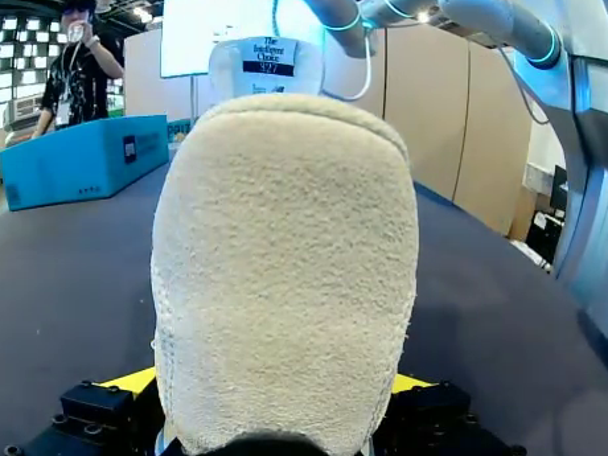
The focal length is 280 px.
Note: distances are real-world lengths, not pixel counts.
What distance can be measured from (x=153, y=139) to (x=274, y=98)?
0.666m

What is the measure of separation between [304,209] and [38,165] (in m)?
0.576

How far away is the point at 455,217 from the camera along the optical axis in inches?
16.63

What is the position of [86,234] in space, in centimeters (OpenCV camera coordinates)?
(-26.0, -0.1, 26.4)

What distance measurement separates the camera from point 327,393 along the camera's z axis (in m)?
0.054

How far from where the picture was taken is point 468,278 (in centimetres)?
24.2

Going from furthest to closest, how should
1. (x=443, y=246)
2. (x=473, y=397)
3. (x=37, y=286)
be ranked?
(x=443, y=246), (x=37, y=286), (x=473, y=397)

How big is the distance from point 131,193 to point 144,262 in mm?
272

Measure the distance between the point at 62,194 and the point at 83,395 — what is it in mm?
512

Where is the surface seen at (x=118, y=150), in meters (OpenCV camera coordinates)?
(-0.331, -0.156, 0.417)

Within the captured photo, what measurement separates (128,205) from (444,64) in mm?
2548

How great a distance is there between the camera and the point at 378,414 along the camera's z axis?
2.33 inches

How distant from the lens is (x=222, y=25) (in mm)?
1408

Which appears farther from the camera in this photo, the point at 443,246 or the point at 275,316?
the point at 443,246

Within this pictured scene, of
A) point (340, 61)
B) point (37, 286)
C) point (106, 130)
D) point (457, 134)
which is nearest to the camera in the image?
point (37, 286)

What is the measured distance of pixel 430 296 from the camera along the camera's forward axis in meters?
0.208

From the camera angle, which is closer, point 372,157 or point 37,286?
point 372,157

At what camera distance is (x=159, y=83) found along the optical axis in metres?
1.980

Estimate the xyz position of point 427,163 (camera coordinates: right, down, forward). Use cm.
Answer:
(109.4, -59.0, 225.8)

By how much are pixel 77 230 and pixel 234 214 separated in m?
0.353

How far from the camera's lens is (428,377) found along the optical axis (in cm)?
13.2

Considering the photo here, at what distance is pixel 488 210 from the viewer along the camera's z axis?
242.5cm
